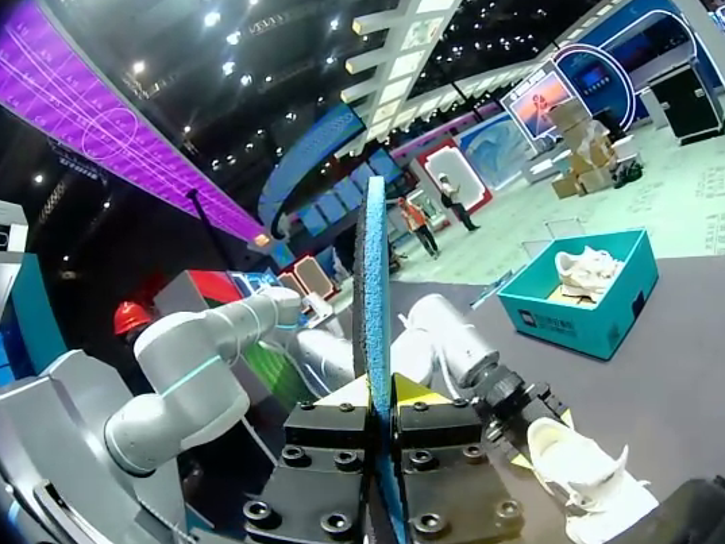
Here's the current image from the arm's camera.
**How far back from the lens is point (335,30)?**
181.2 inches

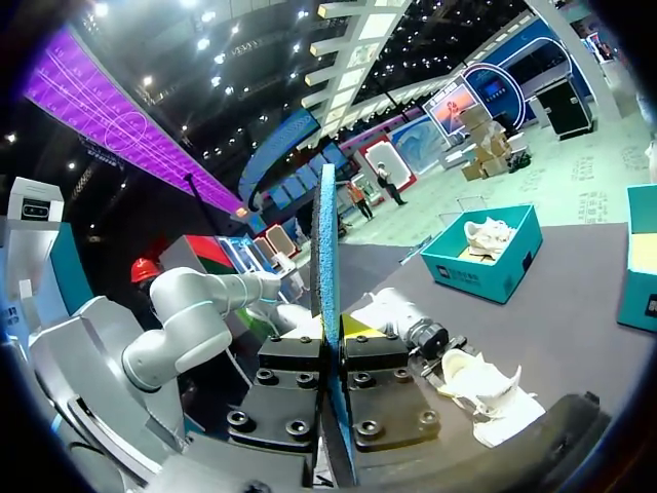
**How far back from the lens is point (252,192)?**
290.1 inches

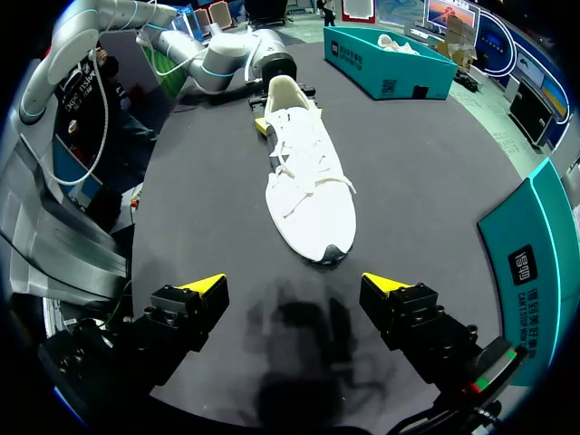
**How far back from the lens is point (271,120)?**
10.2 inches

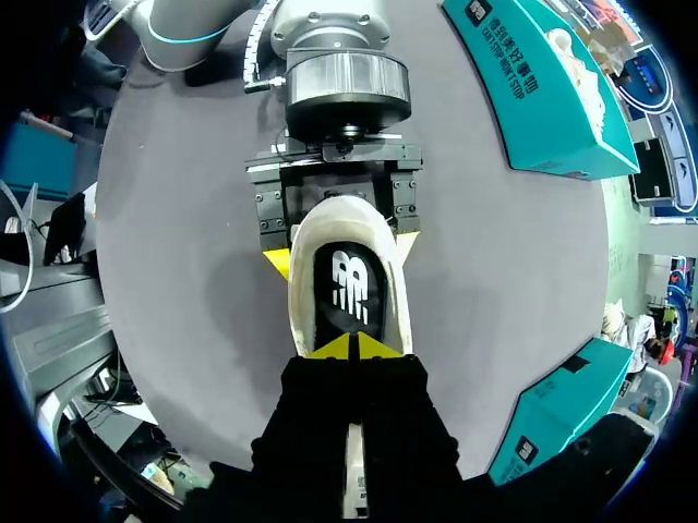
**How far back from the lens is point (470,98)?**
9.1 inches

